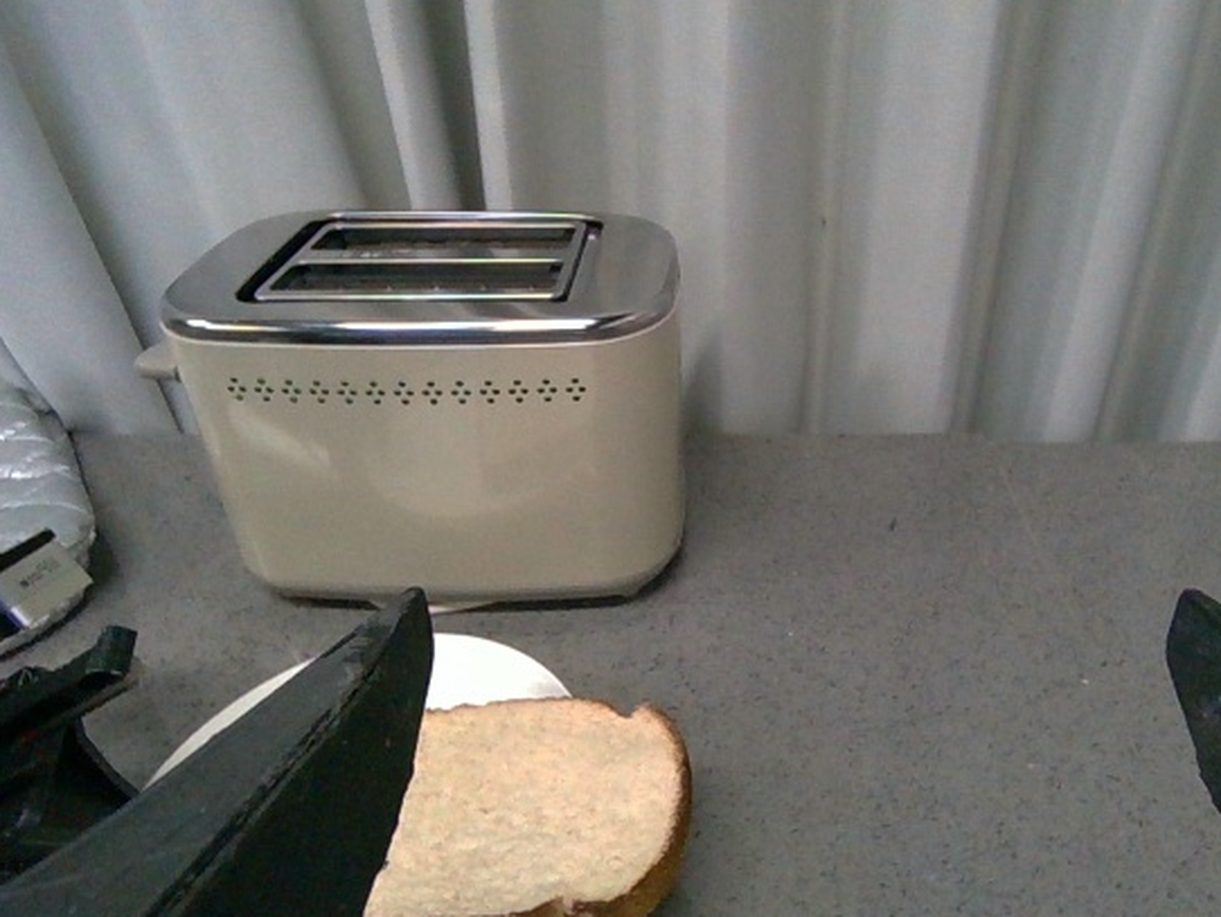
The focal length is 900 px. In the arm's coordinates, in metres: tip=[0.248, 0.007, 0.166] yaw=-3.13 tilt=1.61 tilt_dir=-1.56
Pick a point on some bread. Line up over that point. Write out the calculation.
Bread: at (528, 818)
Where the gripper would land: below the picture
Offset right in the picture ≈ -0.077 m
Offset up in the picture ≈ 0.137 m
Picture right, in the arm's axes = (cos(yaw), sin(yaw)) = (cos(-3.13), sin(-3.13)) = (-1.000, -0.012)
Picture up, in the arm's axes = (-sin(yaw), cos(yaw)) = (0.012, -1.000)
Move = offset right × picture right + offset up × picture up = -0.077 × (-1.000, -0.012) + 0.137 × (0.012, -1.000) = (0.079, -0.136) m
Target = tip + move = (0.248, 0.007) + (0.079, -0.136) = (0.327, -0.129) m
Distance to move = √(0.079² + (-0.136)²) = 0.157 m
Lined up already (within 0.02 m)? 0.157 ≥ 0.02, so no
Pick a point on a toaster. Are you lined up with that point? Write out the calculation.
Toaster: at (426, 413)
Where the gripper would land: below the picture
Offset right in the picture ≈ -0.145 m
Offset up in the picture ≈ 0.297 m
Picture right, in the arm's axes = (cos(yaw), sin(yaw)) = (cos(-3.13), sin(-3.13)) = (-1.000, -0.012)
Picture up, in the arm's axes = (-sin(yaw), cos(yaw)) = (0.012, -1.000)
Move = offset right × picture right + offset up × picture up = -0.145 × (-1.000, -0.012) + 0.297 × (0.012, -1.000) = (0.149, -0.295) m
Target = tip + move = (0.248, 0.007) + (0.149, -0.295) = (0.397, -0.288) m
Distance to move = √(0.149² + (-0.295)²) = 0.330 m
Lined up (within 0.02 m)? 0.330 ≥ 0.02, so no
